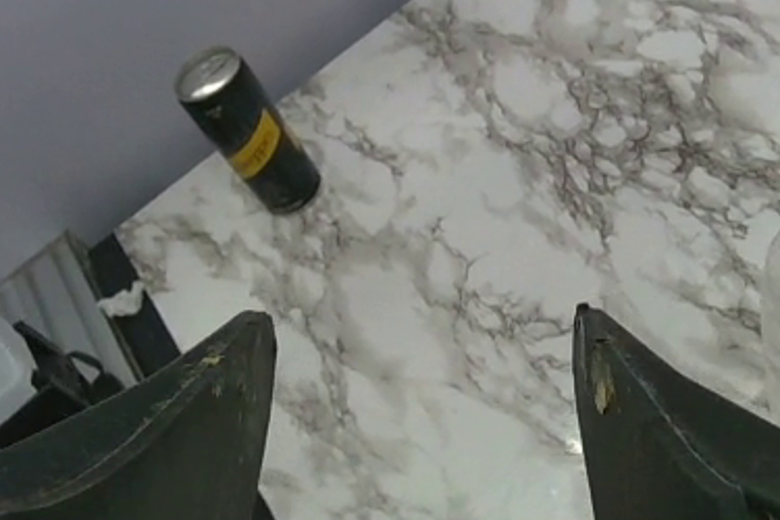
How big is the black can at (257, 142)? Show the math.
True size ≈ 14.7 cm
Opposite edges: (195, 59), (304, 204)
Size in the image = sqrt((304 - 195)^2 + (204 - 59)^2) = 181 px
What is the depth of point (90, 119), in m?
0.721
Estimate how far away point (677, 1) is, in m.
0.686
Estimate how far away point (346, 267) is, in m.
0.634
